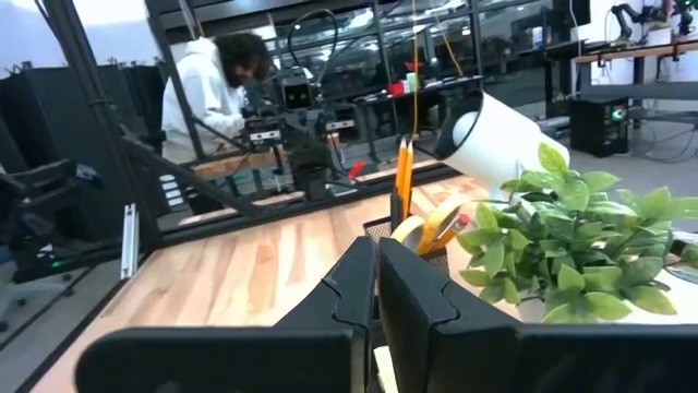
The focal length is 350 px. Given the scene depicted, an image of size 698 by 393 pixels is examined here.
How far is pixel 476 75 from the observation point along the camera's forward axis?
14.466ft

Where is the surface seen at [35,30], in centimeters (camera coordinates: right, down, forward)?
(-281.1, -147.1, 317.5)

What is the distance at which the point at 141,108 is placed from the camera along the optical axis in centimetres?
351.2

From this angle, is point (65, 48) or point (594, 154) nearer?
point (65, 48)

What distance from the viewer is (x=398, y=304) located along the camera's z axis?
81mm

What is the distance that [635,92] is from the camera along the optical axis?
299.7 centimetres

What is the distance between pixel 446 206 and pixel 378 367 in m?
0.153

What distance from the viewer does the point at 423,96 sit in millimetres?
4406

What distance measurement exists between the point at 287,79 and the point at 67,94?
324.6 centimetres

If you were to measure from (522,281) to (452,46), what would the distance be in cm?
467.9

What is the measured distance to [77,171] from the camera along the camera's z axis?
76.8 centimetres

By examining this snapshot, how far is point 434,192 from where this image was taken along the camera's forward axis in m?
0.727

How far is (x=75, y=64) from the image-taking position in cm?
61.7

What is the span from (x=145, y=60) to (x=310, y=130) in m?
3.732

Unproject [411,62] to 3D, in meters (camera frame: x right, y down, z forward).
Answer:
(0.802, -1.627, 4.412)

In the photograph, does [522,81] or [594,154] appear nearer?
[594,154]

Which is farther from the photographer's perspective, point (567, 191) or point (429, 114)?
point (429, 114)
